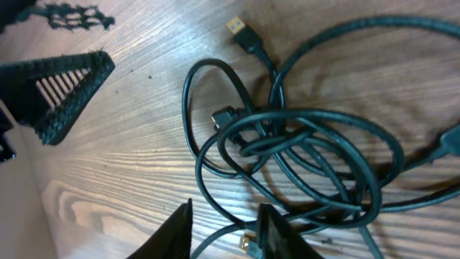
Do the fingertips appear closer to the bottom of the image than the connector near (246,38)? yes
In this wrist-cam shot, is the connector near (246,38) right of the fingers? yes
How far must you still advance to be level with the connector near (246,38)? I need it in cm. 11.9 cm
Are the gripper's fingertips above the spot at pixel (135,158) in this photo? no
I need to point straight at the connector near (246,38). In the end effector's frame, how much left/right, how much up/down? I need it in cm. 1.4 cm right / 6.0 cm up
